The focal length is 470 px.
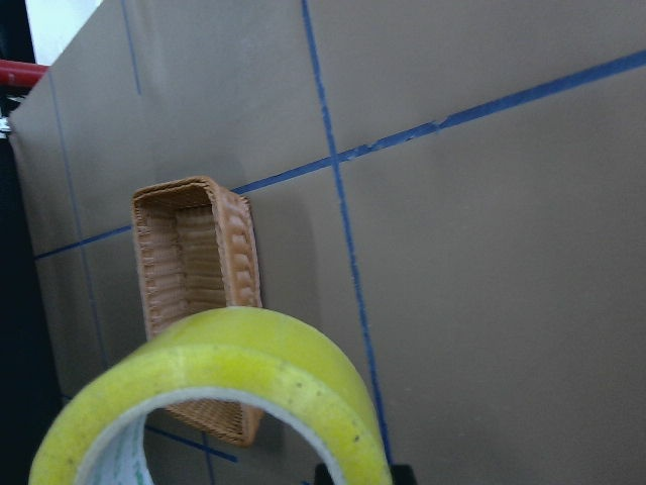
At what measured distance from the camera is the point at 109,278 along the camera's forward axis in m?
0.986

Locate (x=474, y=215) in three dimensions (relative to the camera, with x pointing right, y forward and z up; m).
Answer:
(0.130, 0.402, 0.022)

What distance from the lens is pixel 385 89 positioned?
1.469ft

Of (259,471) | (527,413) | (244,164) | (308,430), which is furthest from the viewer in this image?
(259,471)

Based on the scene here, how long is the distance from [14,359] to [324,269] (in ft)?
3.930

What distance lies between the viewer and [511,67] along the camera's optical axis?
1.196 feet

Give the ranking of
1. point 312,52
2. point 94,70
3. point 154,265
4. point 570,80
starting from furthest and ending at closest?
point 94,70 → point 154,265 → point 312,52 → point 570,80

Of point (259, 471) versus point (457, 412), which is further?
point (259, 471)

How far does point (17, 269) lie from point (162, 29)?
97.3 cm

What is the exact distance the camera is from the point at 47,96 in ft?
3.608

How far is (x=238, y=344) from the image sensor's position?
0.362 ft

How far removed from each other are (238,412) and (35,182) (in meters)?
0.983

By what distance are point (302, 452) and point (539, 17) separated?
54.7cm

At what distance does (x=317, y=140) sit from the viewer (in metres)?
0.517

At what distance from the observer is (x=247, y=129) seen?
599 millimetres

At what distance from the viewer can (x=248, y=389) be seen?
106 mm

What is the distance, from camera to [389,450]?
503 mm

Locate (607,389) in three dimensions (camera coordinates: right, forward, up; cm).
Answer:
(21.0, 34.6, -11.0)

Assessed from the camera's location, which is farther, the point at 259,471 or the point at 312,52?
the point at 259,471

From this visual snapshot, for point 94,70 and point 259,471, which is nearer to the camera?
point 259,471

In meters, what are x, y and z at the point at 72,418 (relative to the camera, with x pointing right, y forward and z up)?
(-0.059, 0.108, -0.041)

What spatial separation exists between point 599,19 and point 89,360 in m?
1.204

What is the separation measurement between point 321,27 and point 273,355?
1.505 ft
